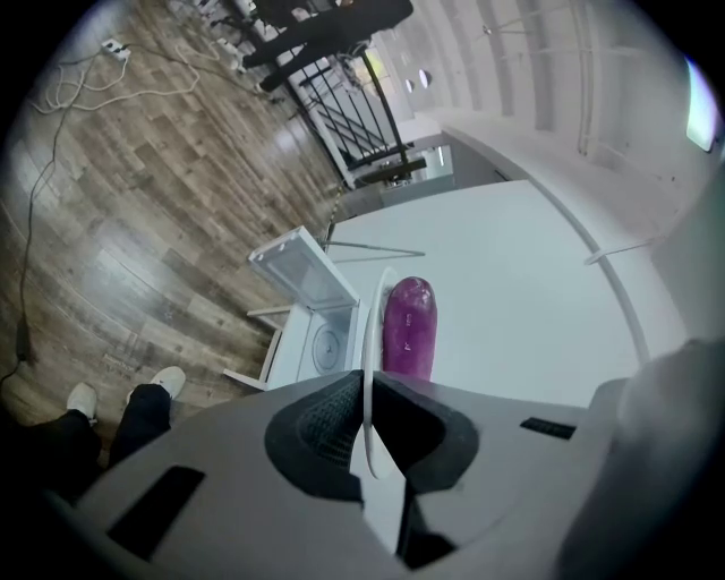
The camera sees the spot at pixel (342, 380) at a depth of 9.2 cm.
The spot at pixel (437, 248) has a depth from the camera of 105.9 cm.
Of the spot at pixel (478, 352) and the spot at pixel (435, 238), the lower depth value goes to the spot at pixel (478, 352).
